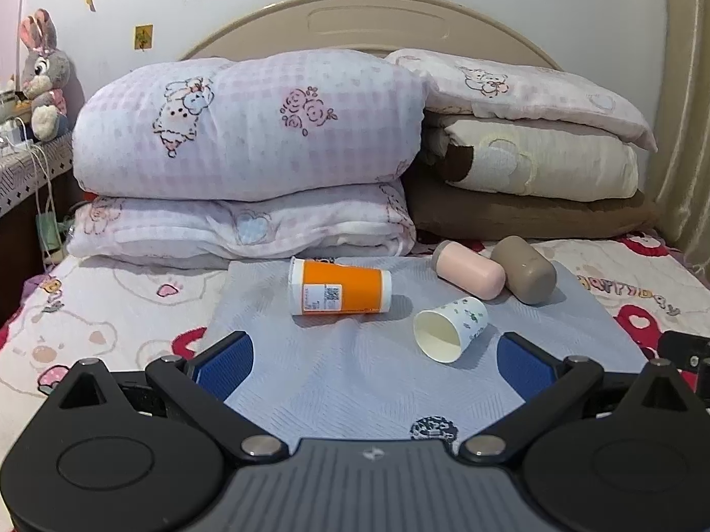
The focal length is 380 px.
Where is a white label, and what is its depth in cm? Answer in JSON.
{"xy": [319, 296], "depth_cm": 47.5}
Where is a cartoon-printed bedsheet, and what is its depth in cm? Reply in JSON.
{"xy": [123, 314], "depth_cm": 49.2}
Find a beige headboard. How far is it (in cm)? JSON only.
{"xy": [373, 21], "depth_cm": 92.1}
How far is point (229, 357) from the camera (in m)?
0.118
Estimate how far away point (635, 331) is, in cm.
51.5
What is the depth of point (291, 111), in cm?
52.4
